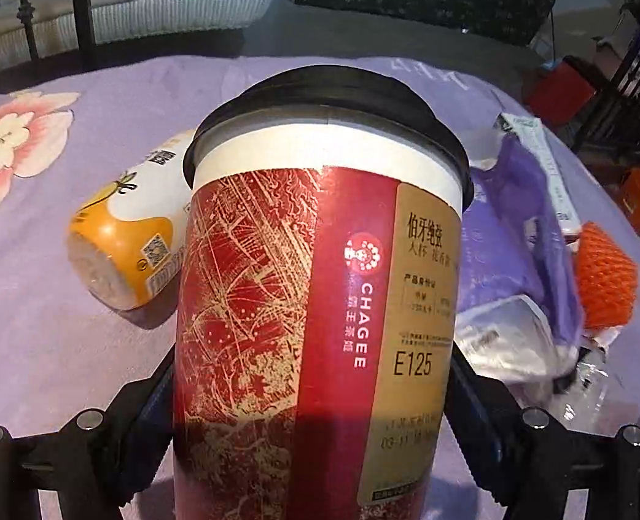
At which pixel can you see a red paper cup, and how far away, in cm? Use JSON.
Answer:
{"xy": [314, 354], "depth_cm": 7.4}

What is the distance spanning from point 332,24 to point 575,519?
2036 millimetres

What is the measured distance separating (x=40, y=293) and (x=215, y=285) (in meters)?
0.171

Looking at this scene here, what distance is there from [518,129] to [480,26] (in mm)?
2480

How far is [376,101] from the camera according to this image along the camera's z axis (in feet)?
0.265

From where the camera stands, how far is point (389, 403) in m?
0.076

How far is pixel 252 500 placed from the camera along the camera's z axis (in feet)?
0.228

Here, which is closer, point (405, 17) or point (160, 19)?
point (160, 19)

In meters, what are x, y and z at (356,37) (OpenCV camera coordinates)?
(0.180, -1.076, 1.603)

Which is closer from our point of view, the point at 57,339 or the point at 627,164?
the point at 57,339

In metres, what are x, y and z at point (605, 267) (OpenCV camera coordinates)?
(0.193, 0.007, 0.202)

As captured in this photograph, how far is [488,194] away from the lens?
195mm

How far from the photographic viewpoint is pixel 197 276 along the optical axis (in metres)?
0.085

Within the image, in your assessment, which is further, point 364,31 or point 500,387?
point 364,31

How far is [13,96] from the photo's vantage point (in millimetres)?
240

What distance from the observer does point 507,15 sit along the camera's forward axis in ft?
6.497

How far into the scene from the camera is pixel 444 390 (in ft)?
0.300
